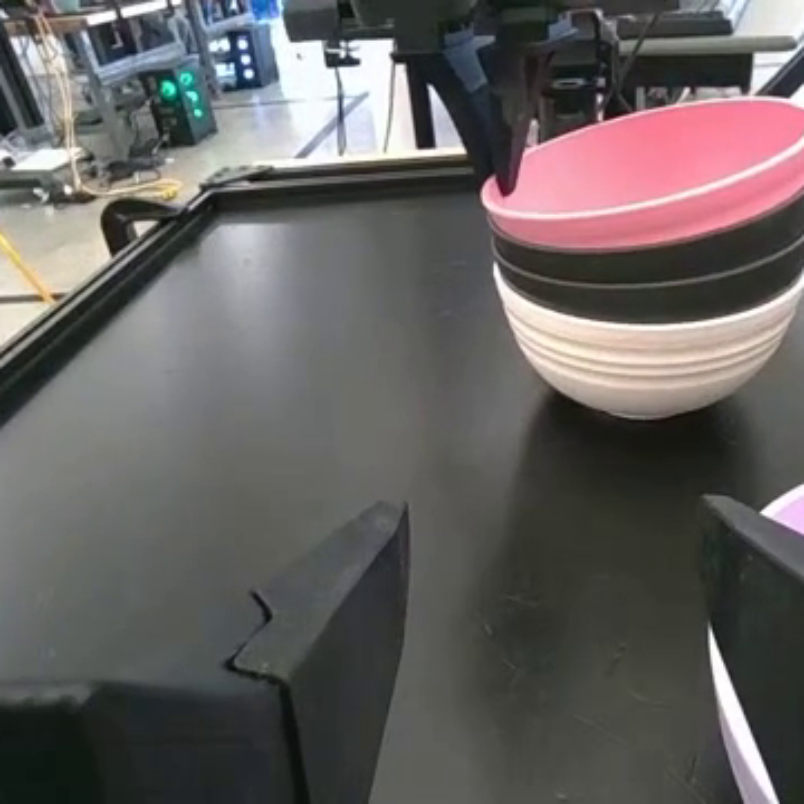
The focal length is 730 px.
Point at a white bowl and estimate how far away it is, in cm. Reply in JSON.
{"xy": [635, 369], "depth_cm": 30.5}
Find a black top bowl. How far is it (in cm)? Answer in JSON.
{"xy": [711, 298], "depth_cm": 29.1}
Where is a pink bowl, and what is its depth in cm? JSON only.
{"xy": [675, 170], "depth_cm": 38.7}
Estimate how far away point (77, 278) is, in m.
2.85
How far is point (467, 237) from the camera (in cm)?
60.7
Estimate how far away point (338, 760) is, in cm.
7.3
